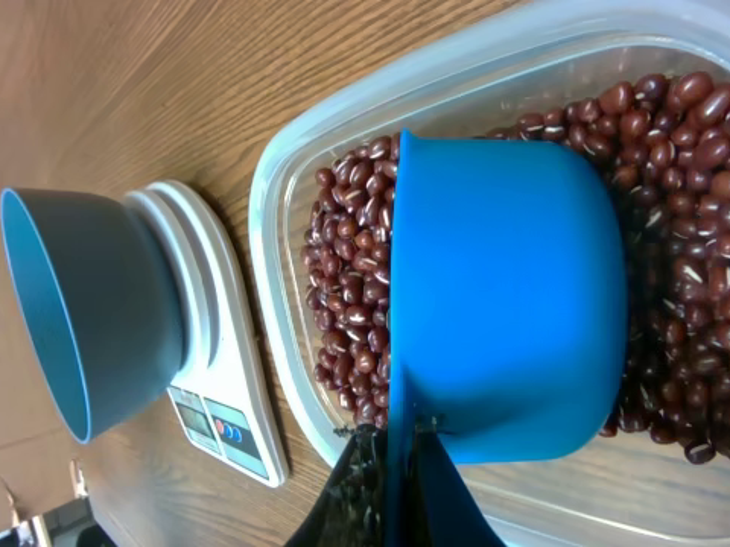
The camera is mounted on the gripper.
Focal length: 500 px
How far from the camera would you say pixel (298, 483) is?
The camera is 0.349 meters from pixel (298, 483).
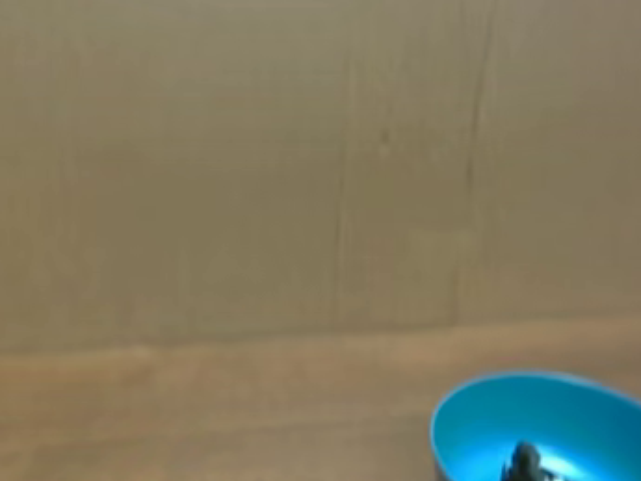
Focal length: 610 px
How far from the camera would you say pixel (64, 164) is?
The camera is 0.601 meters from pixel (64, 164).
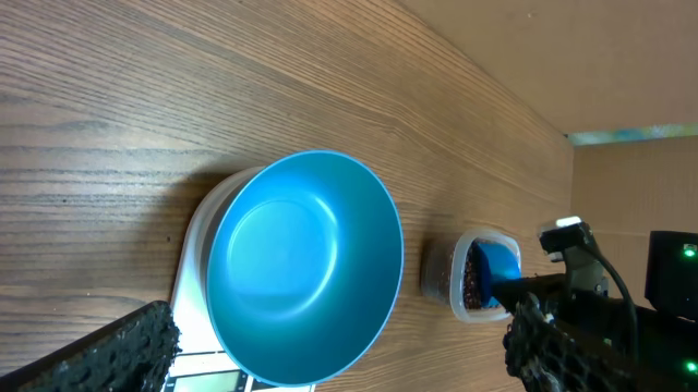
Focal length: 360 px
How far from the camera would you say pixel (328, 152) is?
The camera is 0.255 meters from pixel (328, 152).
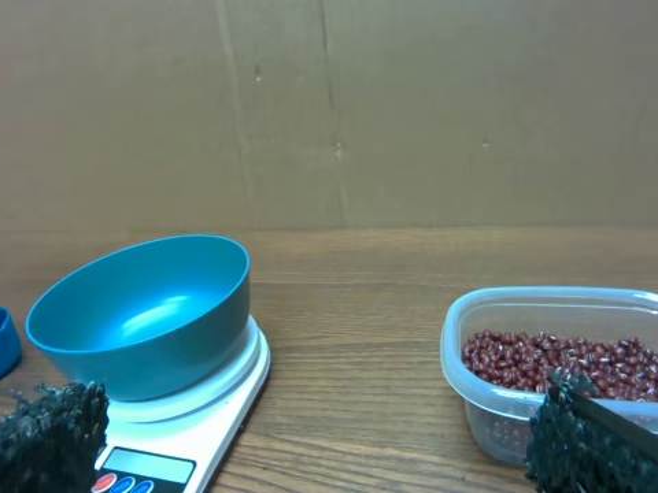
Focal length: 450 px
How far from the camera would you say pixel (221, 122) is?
The camera is 0.634 meters from pixel (221, 122).
